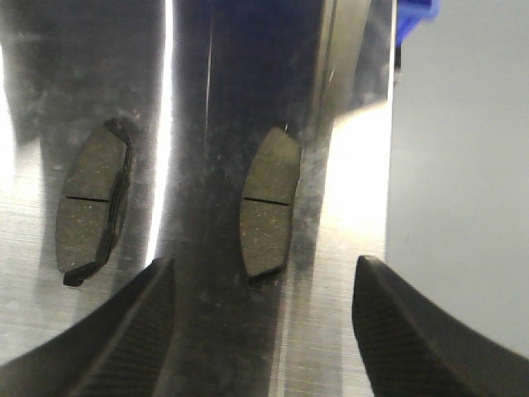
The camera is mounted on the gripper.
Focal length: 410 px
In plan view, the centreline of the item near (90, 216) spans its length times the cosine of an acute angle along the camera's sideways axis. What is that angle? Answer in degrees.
86

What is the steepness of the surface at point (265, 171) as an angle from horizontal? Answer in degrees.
3

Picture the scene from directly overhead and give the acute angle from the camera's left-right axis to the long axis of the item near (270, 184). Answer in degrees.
81

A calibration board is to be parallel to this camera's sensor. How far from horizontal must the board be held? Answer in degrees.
14

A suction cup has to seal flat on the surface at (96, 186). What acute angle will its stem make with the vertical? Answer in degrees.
4

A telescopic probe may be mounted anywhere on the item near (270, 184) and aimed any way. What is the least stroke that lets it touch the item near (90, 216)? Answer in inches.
3

